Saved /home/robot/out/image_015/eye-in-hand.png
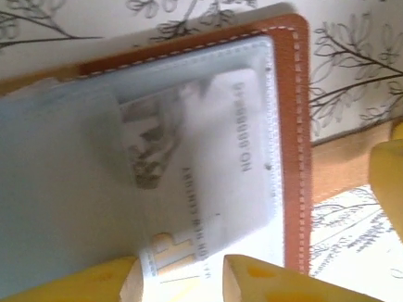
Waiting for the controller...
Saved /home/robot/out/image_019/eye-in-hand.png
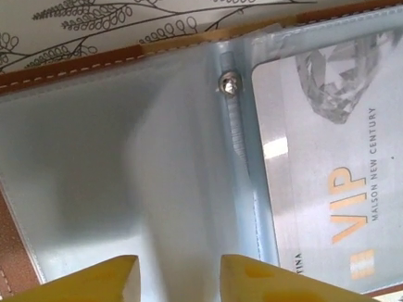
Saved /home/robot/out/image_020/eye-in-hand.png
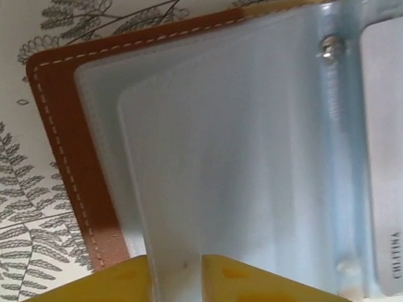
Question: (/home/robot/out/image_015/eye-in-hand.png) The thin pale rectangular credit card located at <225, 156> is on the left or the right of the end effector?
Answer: right

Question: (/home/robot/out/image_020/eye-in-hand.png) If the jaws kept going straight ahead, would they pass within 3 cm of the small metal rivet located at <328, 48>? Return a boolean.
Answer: false

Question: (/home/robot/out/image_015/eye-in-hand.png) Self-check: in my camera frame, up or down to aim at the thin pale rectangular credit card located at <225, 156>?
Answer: up

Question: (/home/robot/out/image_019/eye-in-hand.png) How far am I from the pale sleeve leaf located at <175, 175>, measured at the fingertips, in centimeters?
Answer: 2.6 cm

